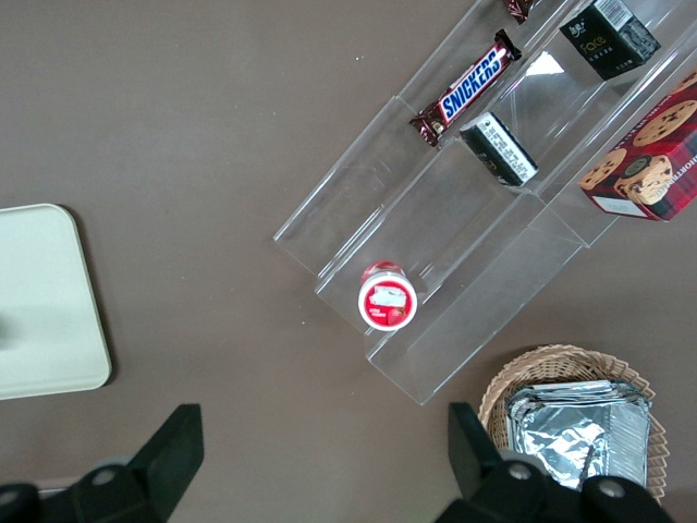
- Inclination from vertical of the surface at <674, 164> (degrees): 88 degrees
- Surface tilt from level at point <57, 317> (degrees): 1 degree
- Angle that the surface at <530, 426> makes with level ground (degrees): 31 degrees
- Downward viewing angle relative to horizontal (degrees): 79 degrees
